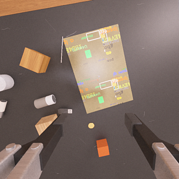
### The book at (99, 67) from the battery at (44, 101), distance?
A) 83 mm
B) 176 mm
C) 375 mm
B)

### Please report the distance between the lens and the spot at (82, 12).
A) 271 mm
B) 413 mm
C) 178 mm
A)

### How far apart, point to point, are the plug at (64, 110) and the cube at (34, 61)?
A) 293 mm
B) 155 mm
B)

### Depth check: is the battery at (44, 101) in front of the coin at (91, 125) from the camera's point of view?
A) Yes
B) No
A)

